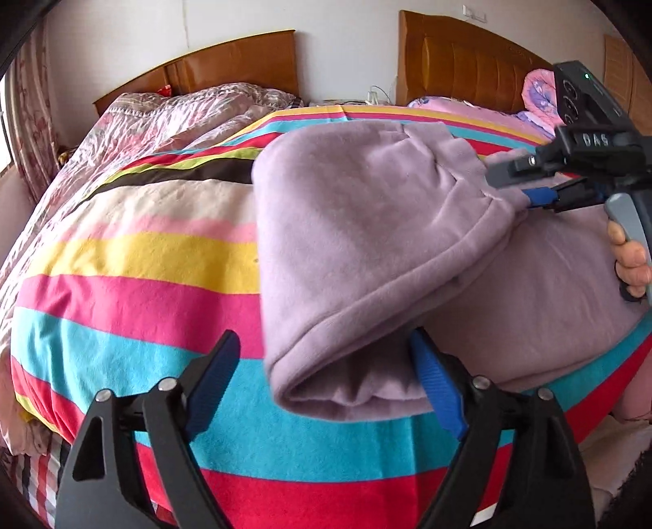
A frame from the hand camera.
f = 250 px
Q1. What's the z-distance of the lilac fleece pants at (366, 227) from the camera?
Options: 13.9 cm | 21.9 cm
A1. 13.9 cm

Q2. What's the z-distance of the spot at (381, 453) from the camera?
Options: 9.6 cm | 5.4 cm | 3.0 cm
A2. 9.6 cm

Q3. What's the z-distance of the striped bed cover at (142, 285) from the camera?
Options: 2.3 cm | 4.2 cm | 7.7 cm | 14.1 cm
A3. 14.1 cm

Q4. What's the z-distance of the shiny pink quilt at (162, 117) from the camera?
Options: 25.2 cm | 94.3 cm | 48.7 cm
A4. 94.3 cm

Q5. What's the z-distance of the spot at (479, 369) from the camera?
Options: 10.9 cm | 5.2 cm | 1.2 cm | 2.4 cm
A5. 10.9 cm

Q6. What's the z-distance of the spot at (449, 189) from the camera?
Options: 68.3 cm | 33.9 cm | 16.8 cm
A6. 16.8 cm

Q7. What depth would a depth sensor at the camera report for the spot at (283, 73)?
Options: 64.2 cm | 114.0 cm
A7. 114.0 cm

